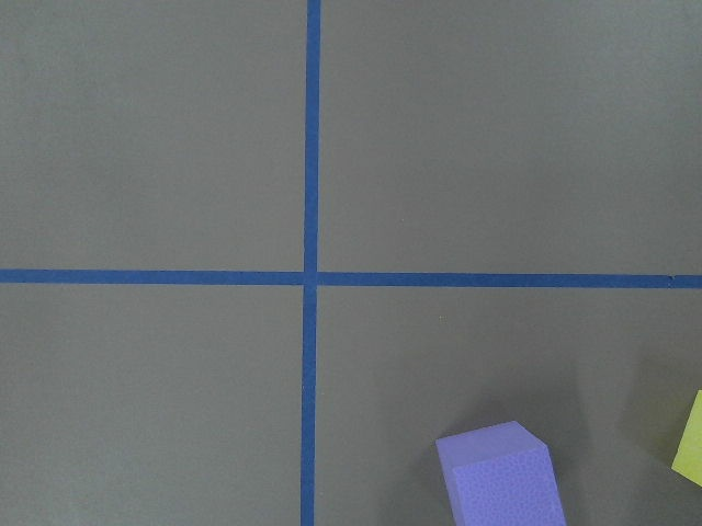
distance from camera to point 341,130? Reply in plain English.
Looks like 377 mm.

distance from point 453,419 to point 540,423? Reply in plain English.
Just about 64 mm.

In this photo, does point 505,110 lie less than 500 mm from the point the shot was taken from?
yes

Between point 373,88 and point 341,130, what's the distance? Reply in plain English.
Roughly 40 mm in a straight line.

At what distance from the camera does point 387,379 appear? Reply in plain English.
375 mm or so.

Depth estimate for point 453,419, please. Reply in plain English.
Its depth is about 375 mm.

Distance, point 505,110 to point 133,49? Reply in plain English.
Best guess: 279 mm.

